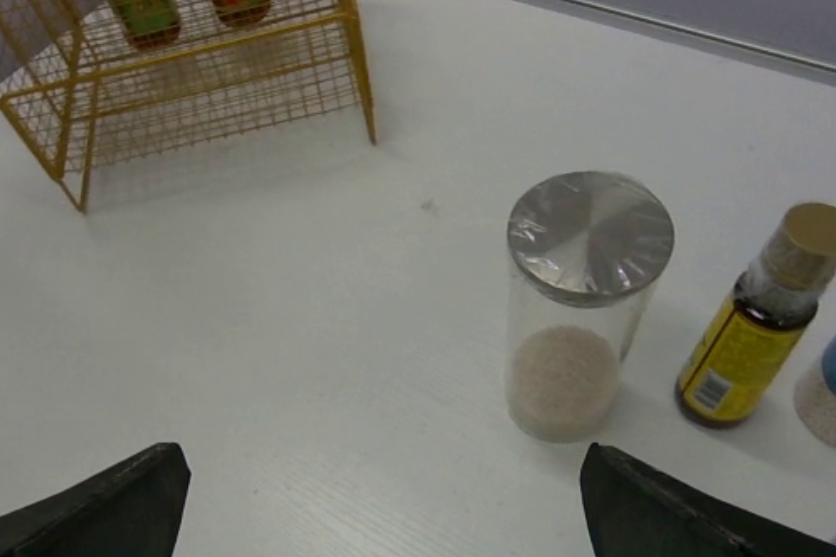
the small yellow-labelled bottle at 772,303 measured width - 3.5 cm.
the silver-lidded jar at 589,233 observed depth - 27.5 cm.
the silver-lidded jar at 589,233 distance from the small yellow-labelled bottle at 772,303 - 9.1 cm.
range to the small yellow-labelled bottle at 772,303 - 28.9 cm.
